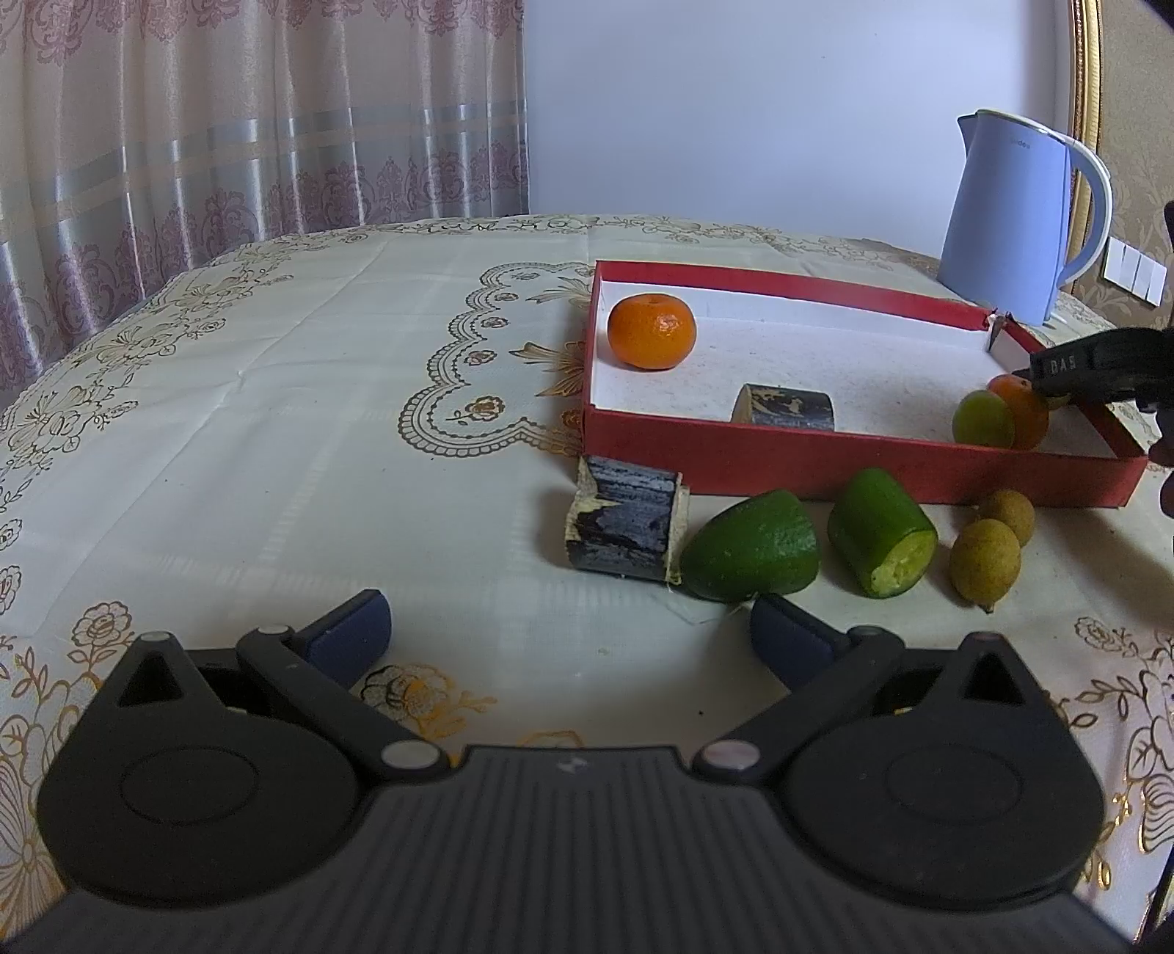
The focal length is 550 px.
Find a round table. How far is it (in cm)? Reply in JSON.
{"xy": [257, 411], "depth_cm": 24.4}
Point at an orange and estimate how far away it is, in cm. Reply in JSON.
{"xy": [1023, 407], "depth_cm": 20.8}
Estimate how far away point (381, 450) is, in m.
0.22
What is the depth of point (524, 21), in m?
0.97
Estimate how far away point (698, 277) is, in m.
0.32
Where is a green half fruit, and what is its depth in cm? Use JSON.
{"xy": [752, 547], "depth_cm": 14.7}
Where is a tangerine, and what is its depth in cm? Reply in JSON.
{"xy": [652, 330], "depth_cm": 25.5}
